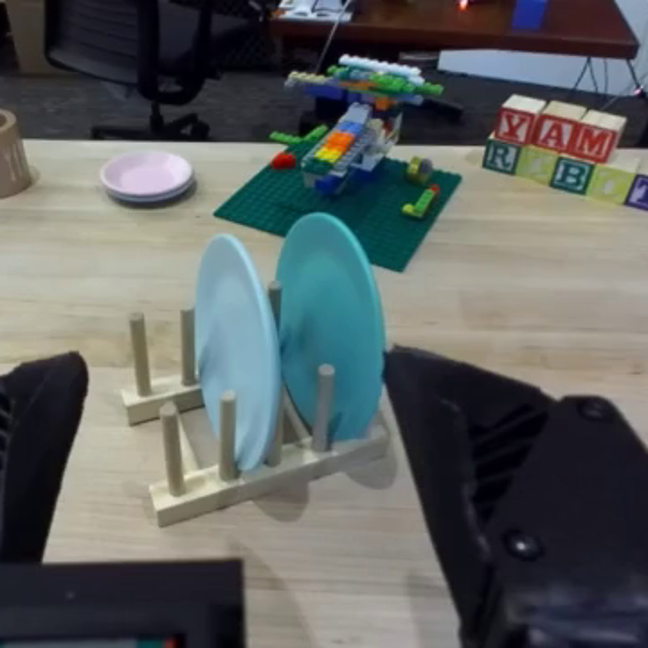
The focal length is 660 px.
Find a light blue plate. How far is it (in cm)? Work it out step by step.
Location: (236, 351)
Opposite edges: (237, 242), (237, 467)
Size in the image = 467 - 242 = 225 px
True size: about 10.8 cm
Distance = focal length * true size / size in the image = 660 * 10.8 / 225 = 31.7 cm
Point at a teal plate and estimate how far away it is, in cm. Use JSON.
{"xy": [332, 328], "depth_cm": 31.9}
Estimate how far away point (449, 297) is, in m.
0.46
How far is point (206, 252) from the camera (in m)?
0.34
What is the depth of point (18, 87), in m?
3.03
